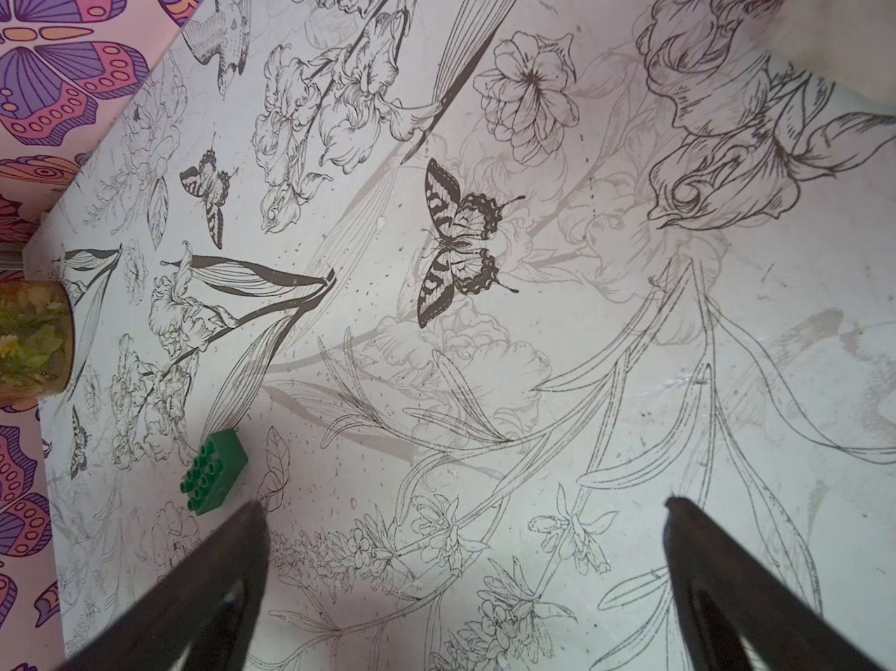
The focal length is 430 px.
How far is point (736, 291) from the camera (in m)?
0.171
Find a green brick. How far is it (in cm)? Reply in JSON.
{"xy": [218, 466], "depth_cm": 33.4}
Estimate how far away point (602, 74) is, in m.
0.199
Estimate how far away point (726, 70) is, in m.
0.173
